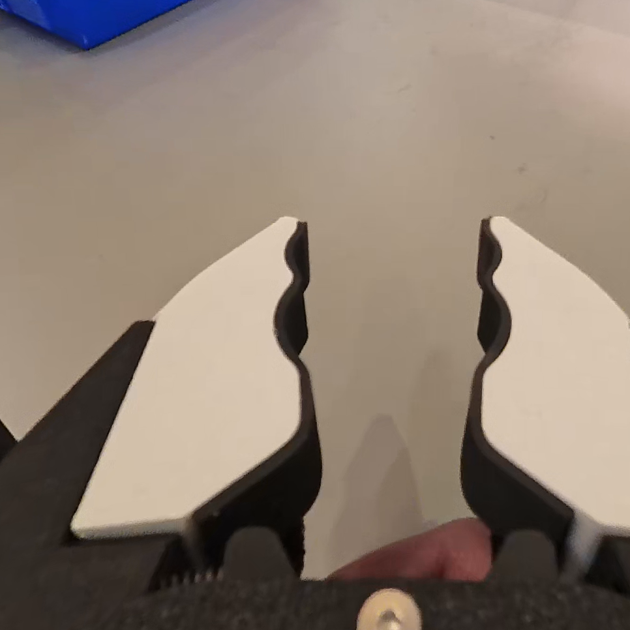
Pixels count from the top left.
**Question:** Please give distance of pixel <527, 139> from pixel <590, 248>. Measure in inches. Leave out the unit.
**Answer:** 3.4

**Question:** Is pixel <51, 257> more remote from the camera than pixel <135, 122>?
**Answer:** no

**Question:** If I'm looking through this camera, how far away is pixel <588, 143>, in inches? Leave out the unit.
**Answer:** 10.5

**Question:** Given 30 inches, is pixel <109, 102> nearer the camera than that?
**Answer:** yes

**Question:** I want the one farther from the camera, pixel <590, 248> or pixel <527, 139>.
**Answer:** pixel <527, 139>

